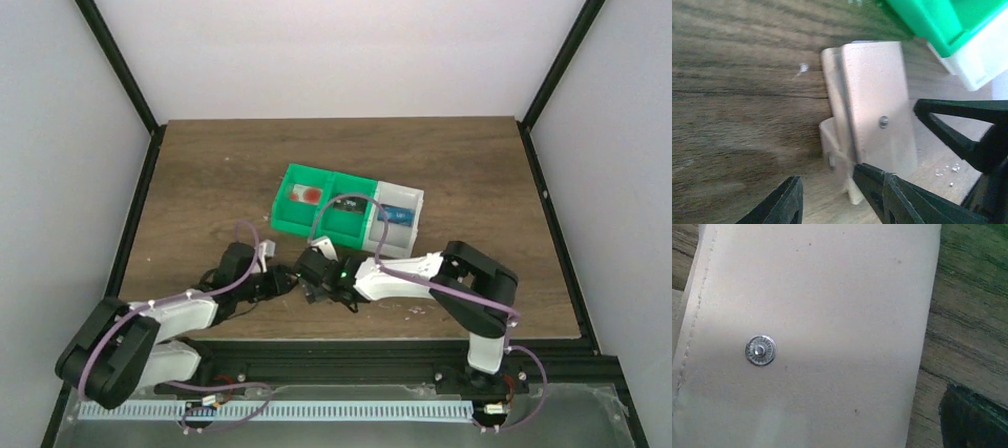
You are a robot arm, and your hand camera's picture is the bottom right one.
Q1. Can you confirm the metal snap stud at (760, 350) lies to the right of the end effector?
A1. no

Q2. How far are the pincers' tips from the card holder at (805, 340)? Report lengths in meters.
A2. roughly 0.020 meters

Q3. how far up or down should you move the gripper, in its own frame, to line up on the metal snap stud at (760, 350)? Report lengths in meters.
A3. 0.017 meters up

